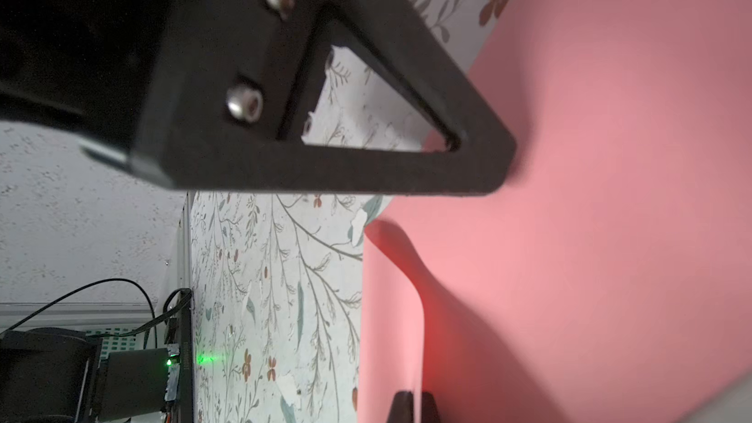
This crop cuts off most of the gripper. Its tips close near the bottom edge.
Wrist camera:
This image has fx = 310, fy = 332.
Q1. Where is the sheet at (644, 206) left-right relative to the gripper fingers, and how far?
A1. Right 1.9 inches

